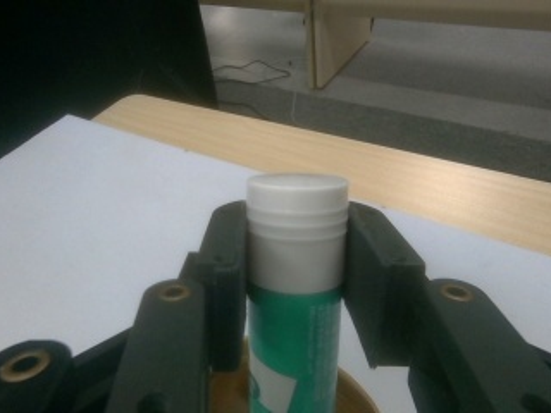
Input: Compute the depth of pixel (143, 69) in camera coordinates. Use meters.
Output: 1.10
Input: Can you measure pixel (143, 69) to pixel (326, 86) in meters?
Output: 0.94
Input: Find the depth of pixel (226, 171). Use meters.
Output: 0.34
